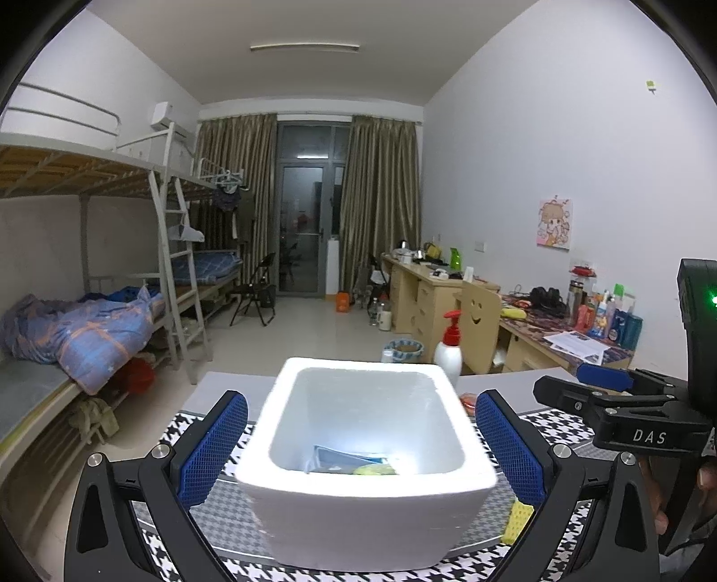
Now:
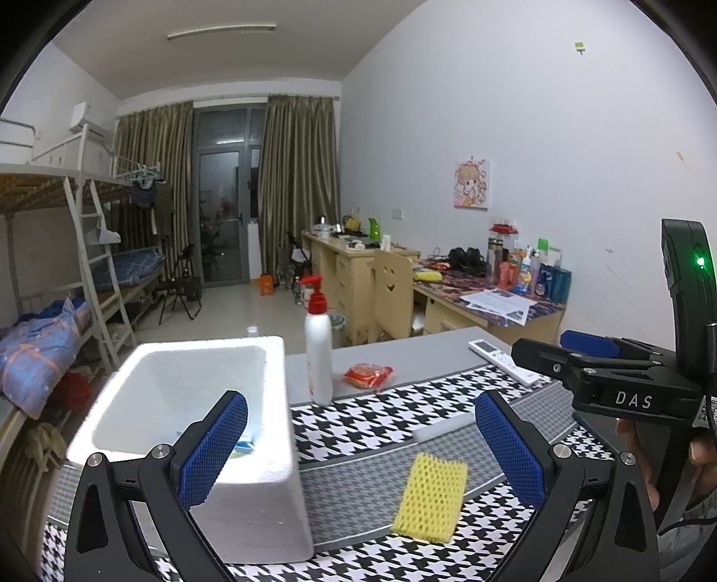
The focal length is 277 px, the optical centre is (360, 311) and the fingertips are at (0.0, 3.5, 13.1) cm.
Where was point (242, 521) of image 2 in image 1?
[424, 529]
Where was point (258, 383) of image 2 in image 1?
[413, 406]
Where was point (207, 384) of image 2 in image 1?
[359, 403]
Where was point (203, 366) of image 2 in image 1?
[358, 386]
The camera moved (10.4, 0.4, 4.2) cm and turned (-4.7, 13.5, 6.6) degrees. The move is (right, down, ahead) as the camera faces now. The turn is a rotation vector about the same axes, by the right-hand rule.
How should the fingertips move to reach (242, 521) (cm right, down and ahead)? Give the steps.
In image 1: (424, 529)
Lens distortion: too large to triangulate
Depth ≈ 13.0 cm
Right of the camera ≈ -7.7 cm
Down from the camera ≈ 13.8 cm
From the fingertips = (right, down, depth) - fingertips = (-7.7, 13.8, 13.0) - (0.0, 3.5, 13.1) = (-7.7, 10.3, -0.1) cm
If I closed now, would that point be between the fingertips? no
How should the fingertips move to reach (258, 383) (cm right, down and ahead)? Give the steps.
In image 1: (413, 406)
Lens distortion: too large to triangulate
Depth ≈ 27.0 cm
Right of the camera ≈ -10.7 cm
Down from the camera ≈ 7.5 cm
From the fingertips = (right, down, depth) - fingertips = (-10.7, 7.5, 27.0) - (0.0, 3.5, 13.1) = (-10.7, 4.0, 13.9) cm
If I closed now, would that point be between the fingertips? no
